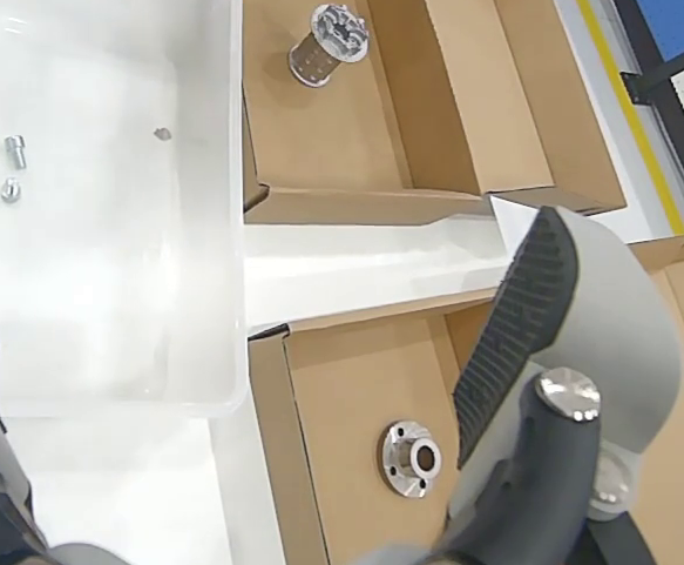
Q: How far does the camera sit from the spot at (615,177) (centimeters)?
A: 64.8cm.
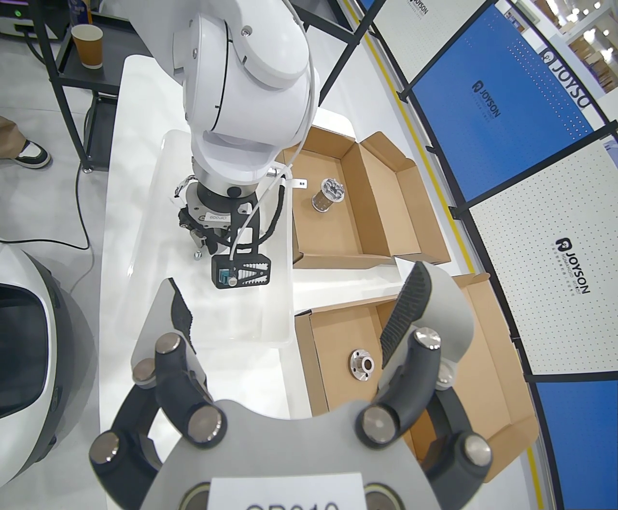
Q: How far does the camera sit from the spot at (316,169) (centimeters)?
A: 56.0cm.
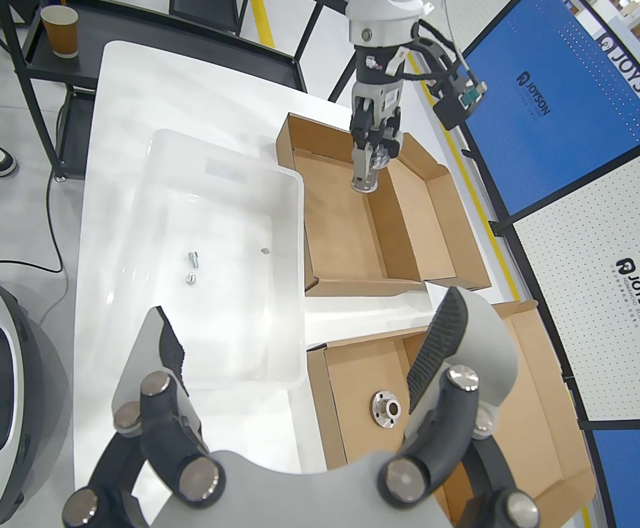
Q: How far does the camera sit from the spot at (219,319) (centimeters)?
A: 36.3cm.
